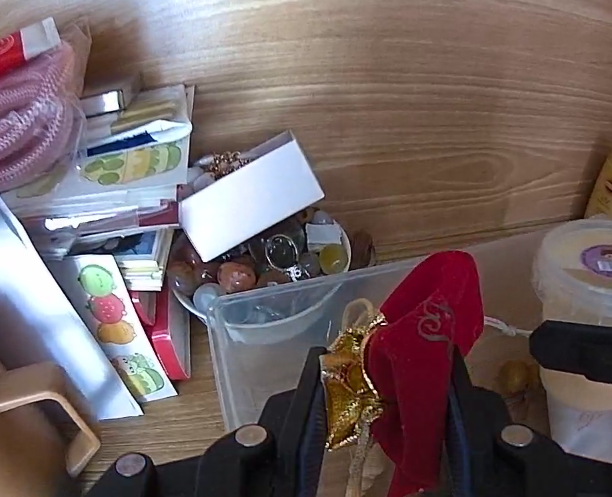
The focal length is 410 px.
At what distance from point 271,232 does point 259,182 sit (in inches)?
1.49

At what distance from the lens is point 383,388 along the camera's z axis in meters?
0.097

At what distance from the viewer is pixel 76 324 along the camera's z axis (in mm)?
159

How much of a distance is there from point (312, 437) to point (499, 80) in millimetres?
271

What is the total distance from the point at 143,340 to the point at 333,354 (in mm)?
122

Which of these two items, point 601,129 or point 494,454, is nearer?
point 494,454

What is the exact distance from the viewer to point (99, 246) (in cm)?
16.6

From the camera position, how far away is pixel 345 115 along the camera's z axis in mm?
256

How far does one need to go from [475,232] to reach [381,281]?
176 mm

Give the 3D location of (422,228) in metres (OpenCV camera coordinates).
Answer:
(0.093, -0.016, 0.321)

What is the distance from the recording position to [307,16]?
212mm

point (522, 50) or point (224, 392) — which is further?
point (522, 50)

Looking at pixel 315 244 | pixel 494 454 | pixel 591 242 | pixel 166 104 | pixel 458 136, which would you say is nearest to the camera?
pixel 494 454

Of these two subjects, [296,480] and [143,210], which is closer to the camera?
[296,480]

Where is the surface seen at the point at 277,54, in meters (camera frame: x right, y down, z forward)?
(-0.021, -0.114, 0.224)

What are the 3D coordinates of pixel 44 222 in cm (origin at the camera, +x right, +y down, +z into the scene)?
(-10.4, -1.0, 13.6)

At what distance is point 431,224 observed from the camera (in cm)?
32.1

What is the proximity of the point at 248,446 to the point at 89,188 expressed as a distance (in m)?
0.118

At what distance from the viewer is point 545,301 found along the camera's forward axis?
131 millimetres

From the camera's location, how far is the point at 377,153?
27.6 cm

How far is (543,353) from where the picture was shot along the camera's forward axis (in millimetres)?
120

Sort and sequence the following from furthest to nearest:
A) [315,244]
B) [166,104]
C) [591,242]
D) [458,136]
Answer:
[458,136] → [315,244] → [166,104] → [591,242]

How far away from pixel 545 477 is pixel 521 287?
203 millimetres
